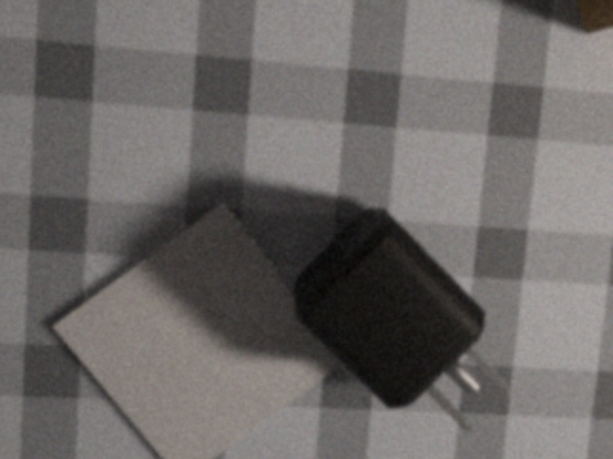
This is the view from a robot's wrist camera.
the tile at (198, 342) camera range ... 18 centimetres
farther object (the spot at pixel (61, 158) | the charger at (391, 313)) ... The spot at pixel (61, 158)
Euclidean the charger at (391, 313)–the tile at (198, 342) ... 6 centimetres
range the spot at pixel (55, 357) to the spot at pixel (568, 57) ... 15 centimetres
